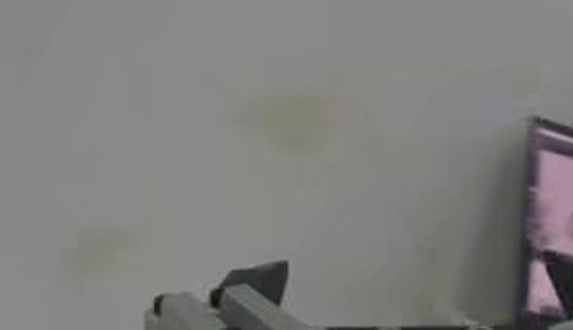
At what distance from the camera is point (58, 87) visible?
2.171 feet

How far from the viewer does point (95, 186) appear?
0.676m

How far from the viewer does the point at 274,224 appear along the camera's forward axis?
70.8cm

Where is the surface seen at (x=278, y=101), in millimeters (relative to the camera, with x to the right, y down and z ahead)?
(-6, -70, 699)

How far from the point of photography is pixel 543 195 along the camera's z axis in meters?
0.695

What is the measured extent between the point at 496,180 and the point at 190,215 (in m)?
0.358

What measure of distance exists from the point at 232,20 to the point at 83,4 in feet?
0.475

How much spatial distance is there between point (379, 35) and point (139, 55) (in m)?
0.257

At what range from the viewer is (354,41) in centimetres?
70.8

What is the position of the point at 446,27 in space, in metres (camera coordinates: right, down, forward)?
(0.189, -0.162, 0.724)

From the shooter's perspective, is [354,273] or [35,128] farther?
[354,273]

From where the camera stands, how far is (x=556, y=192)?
701mm

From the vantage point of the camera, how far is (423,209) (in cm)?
73.5

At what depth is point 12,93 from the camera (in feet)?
2.143

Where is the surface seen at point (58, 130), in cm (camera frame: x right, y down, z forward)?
(-21.9, -3.6, 66.5)

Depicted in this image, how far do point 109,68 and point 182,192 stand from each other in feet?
0.474

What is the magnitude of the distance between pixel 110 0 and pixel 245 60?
0.477ft

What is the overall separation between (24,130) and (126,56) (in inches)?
4.64

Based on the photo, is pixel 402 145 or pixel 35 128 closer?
pixel 35 128

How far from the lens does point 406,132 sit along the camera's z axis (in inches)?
28.54
